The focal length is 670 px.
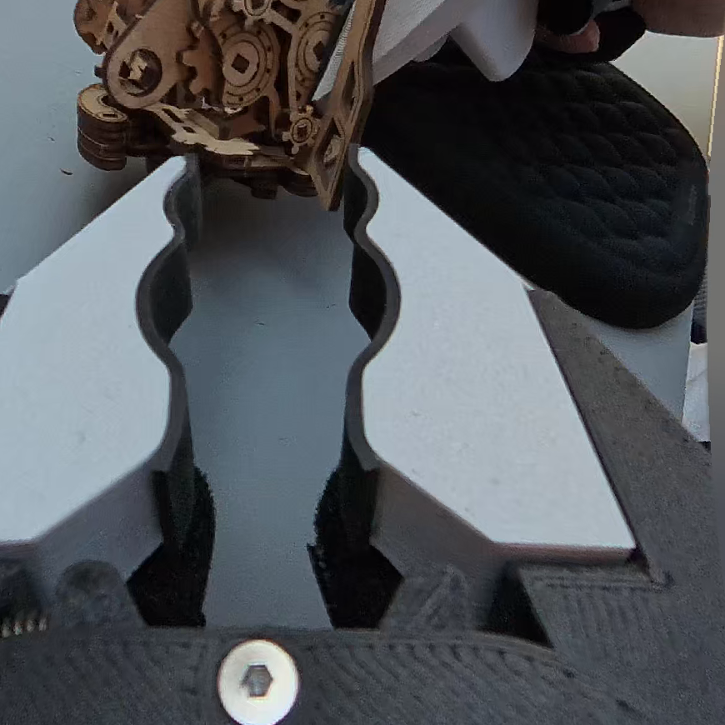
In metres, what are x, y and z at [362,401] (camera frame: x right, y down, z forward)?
(-0.001, 0.003, 0.081)

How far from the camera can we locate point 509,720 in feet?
0.186

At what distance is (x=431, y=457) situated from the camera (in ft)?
0.251

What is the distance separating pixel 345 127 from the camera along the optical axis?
14.5 cm

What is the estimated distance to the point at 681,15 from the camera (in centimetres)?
22.7

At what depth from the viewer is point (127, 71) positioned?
129mm

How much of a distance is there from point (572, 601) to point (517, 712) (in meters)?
0.013

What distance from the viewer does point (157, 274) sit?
0.095 m

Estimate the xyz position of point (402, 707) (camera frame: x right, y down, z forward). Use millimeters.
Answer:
(2, 24, 56)

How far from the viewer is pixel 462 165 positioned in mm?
218

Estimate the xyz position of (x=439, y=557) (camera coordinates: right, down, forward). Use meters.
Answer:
(0.007, 0.018, 0.074)

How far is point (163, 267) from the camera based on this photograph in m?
0.096

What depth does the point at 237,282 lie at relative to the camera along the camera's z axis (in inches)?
7.22
